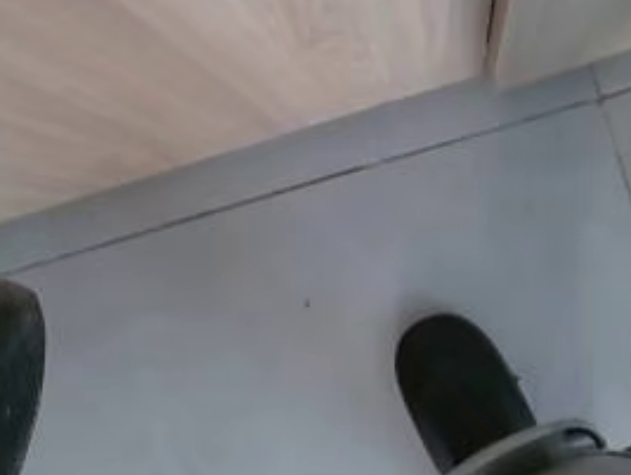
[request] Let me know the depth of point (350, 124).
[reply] Depth: 655 mm.
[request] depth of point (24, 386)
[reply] It's 92 mm away.
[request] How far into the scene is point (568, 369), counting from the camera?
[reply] It's about 636 mm away.
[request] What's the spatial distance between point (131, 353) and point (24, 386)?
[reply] I get 594 mm.
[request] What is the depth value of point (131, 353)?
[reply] Approximately 673 mm.
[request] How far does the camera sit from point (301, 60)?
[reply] The depth is 450 mm.
